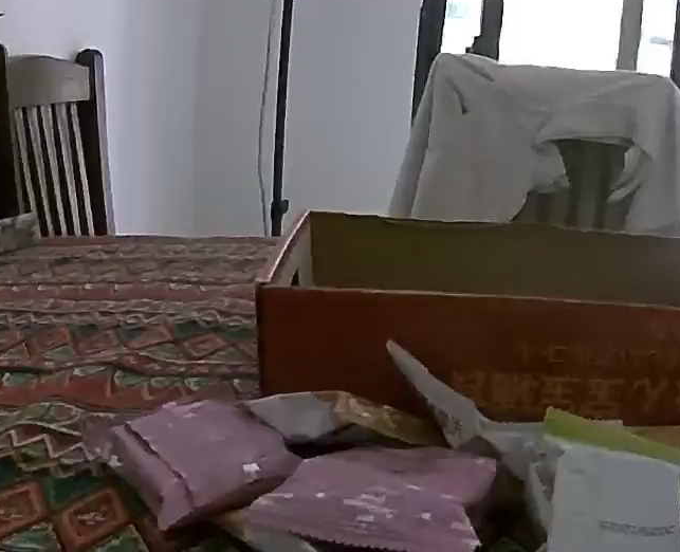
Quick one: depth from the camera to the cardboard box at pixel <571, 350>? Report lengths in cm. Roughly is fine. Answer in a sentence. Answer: In camera coordinates, the cardboard box at pixel <571, 350> has a depth of 35 cm.
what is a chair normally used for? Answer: sitting on
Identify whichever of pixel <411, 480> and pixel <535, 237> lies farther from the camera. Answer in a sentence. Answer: Comparing pixel <411, 480> with pixel <535, 237>, the object at greater depth is pixel <535, 237>.
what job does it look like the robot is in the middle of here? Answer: packing or unpacking small packets
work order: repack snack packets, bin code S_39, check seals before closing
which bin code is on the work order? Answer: the bin code on the work order is S_39.
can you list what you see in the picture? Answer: there's an open box, some wrapped packets, a patterned tablecloth, and chairs, one with a light cloth draped over it.
